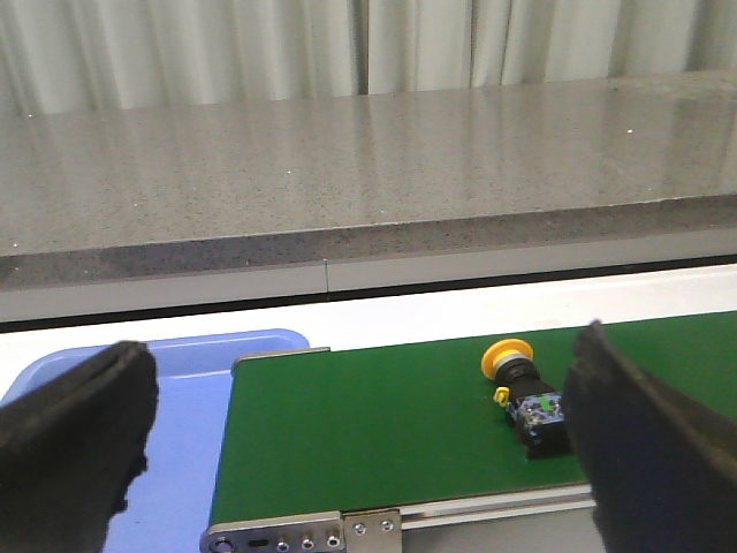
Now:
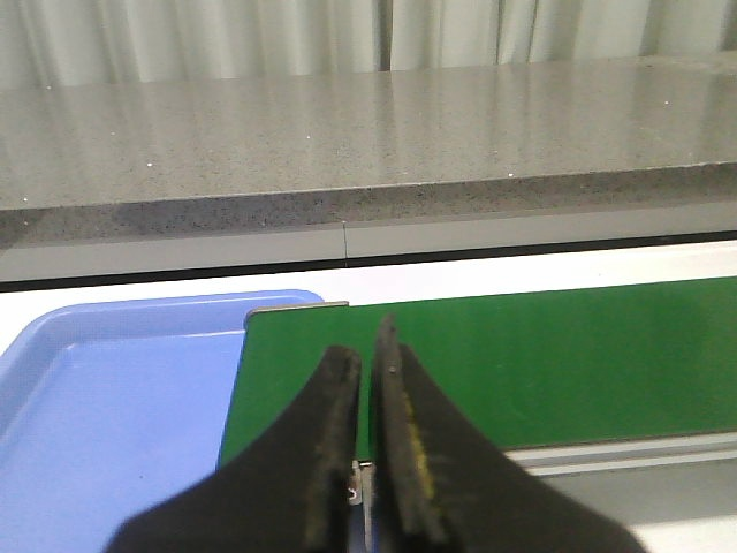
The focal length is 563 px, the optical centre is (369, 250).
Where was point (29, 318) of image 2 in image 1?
[24, 364]
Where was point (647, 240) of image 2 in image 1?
[611, 269]
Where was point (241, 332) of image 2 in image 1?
[227, 374]
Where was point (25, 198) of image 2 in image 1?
[15, 244]
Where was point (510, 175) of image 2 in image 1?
[481, 213]
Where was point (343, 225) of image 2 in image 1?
[324, 262]
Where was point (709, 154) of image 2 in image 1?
[667, 189]
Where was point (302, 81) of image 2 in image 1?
[282, 107]
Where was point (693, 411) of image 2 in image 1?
hidden
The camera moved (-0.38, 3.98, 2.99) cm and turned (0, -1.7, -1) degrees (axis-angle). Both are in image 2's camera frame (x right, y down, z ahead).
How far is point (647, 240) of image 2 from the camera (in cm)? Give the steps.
Match in image 1: (611, 269)
Lens distortion: small
With the camera's turn undone = (611, 269) rotated by (0, 1.7, 1) degrees = (631, 274)
Shift in y = 274 - 240 = 34 px
Pixels from centre = 274 - 250 = 24 px
Depth = (focal length × move down - pixels from centre × move ahead) / shift = (563 × 3.98 - 24 × 2.99) / 34 = (2240.74 - 71.76) / 34 = 2168.98 / 34 = 63.8 cm
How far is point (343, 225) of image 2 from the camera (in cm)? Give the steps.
Match in image 1: (324, 262)
Lens distortion: small
With the camera's turn undone = (324, 262) rotated by (0, 1.7, 1) degrees = (341, 261)
Shift in y = 261 - 225 = 36 px
Pixels from centre = 261 - 250 = 11 px
Depth = (focal length × move down - pixels from centre × move ahead) / shift = (563 × 3.98 - 11 × 2.99) / 36 = (2240.74 - 32.89) / 36 = 2207.85 / 36 = 61.3 cm
